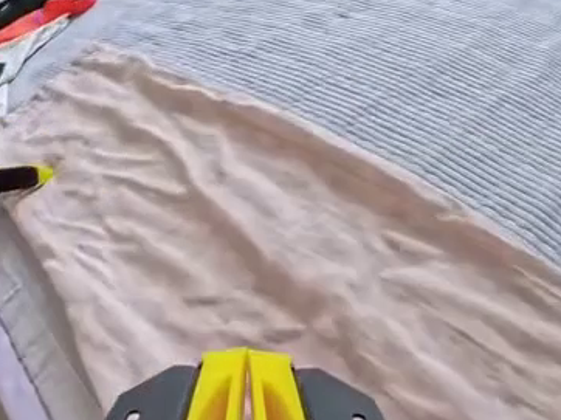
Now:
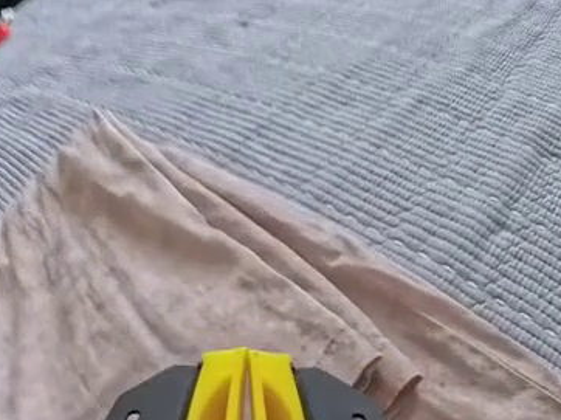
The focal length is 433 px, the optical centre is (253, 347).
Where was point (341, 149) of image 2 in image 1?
[440, 132]
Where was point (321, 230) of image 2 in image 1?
[432, 191]
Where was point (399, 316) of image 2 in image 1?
[493, 266]
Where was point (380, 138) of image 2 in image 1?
[472, 126]
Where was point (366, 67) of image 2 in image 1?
[456, 66]
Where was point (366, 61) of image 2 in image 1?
[456, 60]
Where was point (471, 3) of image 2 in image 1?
[543, 18]
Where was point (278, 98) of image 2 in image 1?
[382, 83]
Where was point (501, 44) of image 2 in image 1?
out of view
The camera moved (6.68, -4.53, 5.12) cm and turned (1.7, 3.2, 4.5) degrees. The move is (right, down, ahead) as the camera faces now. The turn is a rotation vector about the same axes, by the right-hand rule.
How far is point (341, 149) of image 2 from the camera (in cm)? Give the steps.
Same point in image 1: (440, 132)
Lens distortion: too large to triangulate
Estimated depth ≈ 30.4 cm
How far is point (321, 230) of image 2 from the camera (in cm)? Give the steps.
Same point in image 1: (432, 191)
Lens distortion: too large to triangulate
Estimated depth ≈ 25.5 cm
